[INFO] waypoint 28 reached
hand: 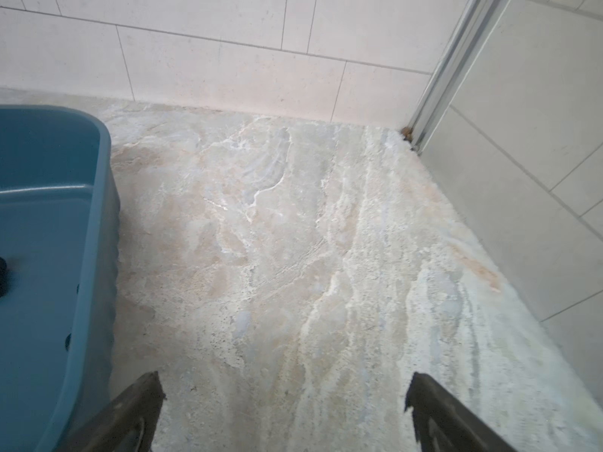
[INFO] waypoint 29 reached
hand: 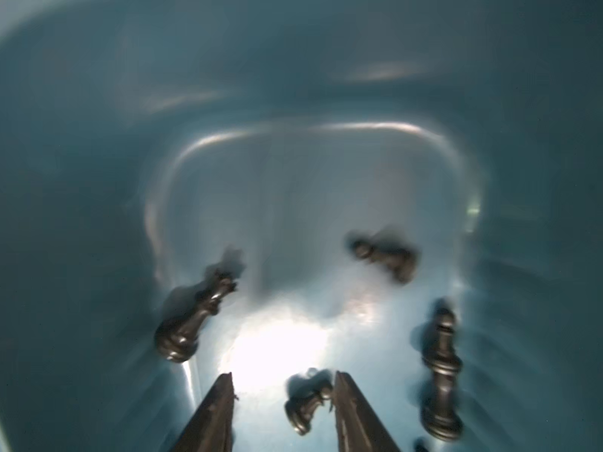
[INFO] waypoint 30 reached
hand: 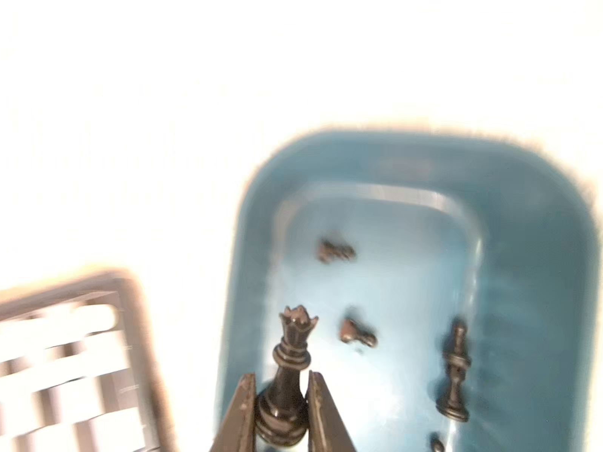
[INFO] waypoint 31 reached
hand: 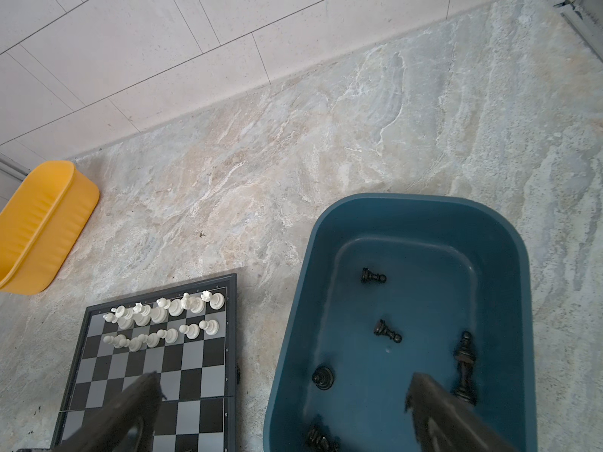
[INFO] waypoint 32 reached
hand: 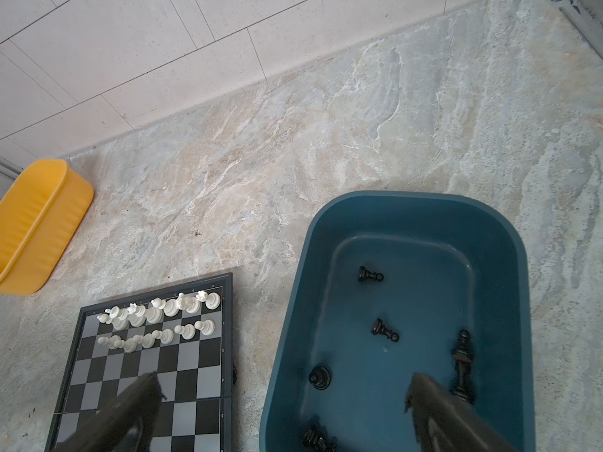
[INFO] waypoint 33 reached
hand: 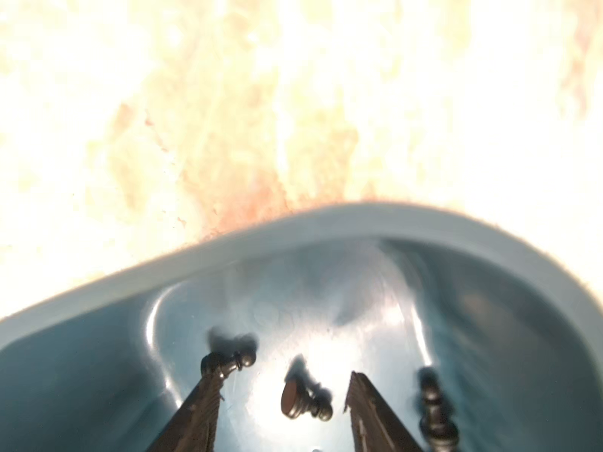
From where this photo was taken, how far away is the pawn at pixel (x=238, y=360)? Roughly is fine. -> I'd estimate 12 cm.
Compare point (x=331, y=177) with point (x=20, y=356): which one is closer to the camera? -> Should be point (x=20, y=356).
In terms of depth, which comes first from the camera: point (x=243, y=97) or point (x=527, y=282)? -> Looks like point (x=527, y=282).
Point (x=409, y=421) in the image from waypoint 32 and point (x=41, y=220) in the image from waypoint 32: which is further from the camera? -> It's point (x=41, y=220) in the image from waypoint 32.
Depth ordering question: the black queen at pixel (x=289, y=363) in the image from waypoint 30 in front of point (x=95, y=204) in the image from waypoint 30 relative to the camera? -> Yes.
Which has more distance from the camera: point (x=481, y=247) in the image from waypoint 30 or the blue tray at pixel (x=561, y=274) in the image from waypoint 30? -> point (x=481, y=247) in the image from waypoint 30
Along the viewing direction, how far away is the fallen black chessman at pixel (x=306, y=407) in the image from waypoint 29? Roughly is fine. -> Estimated at 12 cm.
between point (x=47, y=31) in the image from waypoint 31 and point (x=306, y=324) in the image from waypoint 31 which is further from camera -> Looks like point (x=47, y=31) in the image from waypoint 31.
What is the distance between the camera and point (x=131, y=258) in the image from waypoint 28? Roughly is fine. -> I'd estimate 19 cm.
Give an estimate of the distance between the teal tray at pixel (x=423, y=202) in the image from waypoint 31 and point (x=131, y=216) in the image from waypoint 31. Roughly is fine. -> 47 cm or so.
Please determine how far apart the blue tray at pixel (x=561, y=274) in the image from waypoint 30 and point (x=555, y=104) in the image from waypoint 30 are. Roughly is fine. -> Around 12 cm, point to point.
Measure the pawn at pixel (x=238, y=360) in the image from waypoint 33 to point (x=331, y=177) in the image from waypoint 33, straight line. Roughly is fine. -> Somewhere around 9 cm.
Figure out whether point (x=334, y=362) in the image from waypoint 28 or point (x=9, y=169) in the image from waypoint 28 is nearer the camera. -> I'd say point (x=334, y=362) in the image from waypoint 28.
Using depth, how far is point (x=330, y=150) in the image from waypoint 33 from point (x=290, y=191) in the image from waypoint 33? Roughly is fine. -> Roughly 2 cm in a straight line.
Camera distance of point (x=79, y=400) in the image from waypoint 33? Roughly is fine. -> Estimated at 9 cm.
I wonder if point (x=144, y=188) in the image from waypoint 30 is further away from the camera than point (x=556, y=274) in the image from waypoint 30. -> Yes.
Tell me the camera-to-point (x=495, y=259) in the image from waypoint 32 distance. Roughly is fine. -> 22 cm.
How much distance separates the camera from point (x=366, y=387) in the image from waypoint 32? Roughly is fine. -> Point (x=366, y=387) in the image from waypoint 32 sits about 23 cm away.
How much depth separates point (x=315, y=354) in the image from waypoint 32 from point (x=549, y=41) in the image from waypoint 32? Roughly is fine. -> I'd say 10 cm.
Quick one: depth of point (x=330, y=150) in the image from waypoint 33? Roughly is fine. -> It's 11 cm away.
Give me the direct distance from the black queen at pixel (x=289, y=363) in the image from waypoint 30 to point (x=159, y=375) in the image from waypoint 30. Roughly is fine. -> Somewhere around 17 cm.
